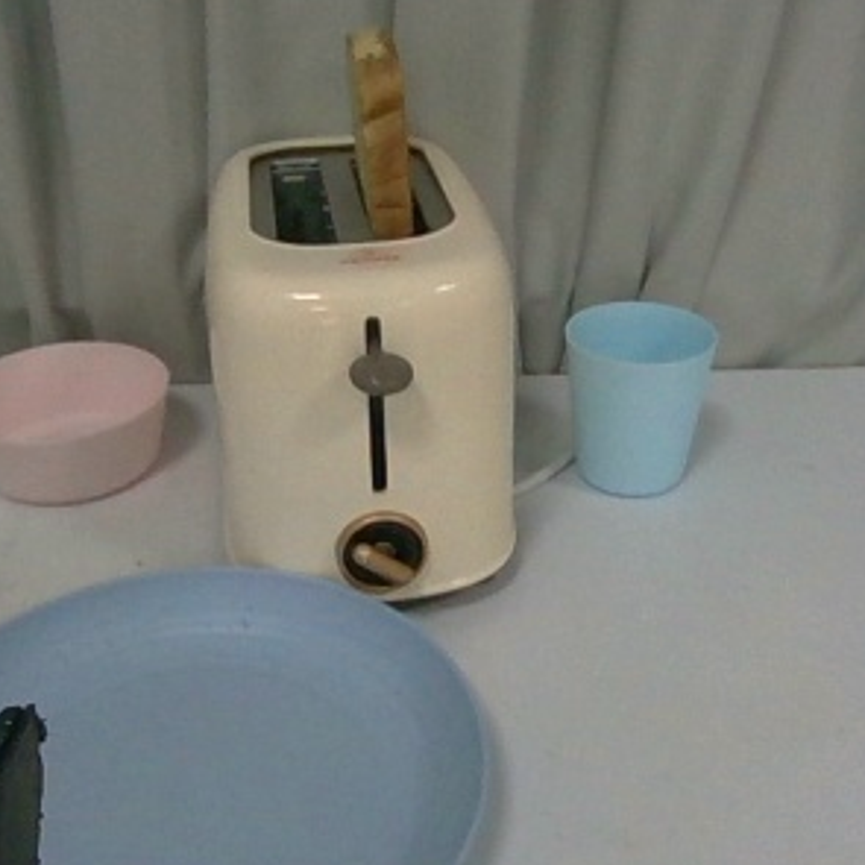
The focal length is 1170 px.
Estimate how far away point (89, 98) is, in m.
0.597
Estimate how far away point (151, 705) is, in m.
0.480
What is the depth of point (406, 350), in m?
0.465
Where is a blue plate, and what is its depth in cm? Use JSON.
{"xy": [268, 746], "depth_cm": 45.8}
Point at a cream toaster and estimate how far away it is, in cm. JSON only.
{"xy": [365, 356], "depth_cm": 45.4}
